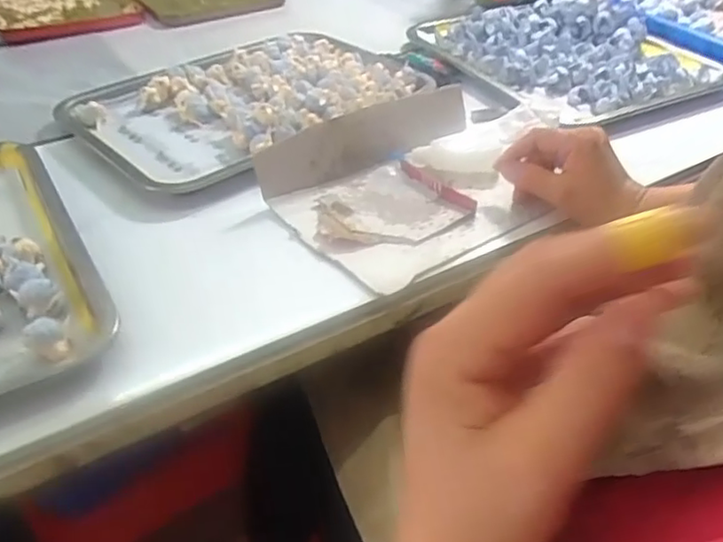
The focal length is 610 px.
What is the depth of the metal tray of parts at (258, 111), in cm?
65.4
